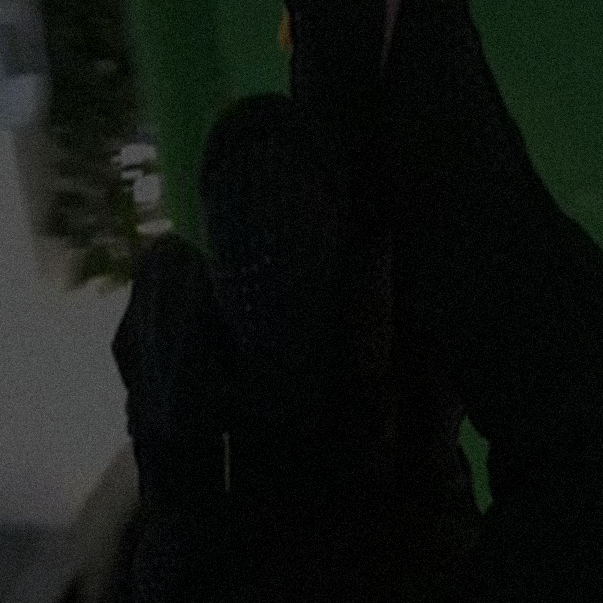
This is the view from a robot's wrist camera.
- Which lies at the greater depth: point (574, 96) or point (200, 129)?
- Point (200, 129)
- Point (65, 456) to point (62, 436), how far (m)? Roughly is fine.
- 0.1 m
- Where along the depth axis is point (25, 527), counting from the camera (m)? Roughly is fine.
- 2.8 m
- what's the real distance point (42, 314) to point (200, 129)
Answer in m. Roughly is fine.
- 2.0 m
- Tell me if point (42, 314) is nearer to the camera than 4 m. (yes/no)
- Yes
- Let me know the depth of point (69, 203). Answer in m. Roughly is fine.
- 2.7 m
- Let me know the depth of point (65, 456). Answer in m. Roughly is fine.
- 2.7 m
